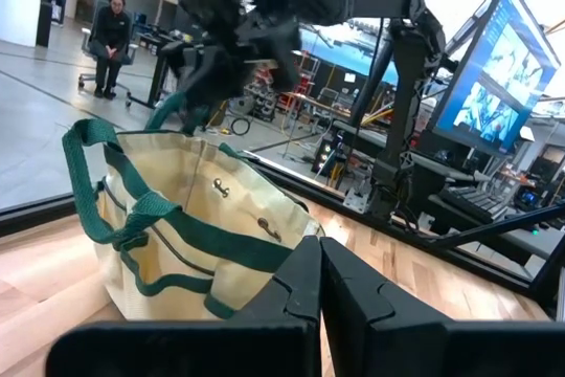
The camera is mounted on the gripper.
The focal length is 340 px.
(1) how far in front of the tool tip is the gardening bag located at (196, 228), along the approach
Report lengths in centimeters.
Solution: 8.1 cm along the approach axis.
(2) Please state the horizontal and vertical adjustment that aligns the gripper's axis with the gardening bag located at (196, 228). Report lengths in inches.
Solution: Aligning the claw with the gardening bag located at (196, 228) in gripper coordinates takes 2.5 in left and 1.3 in down.
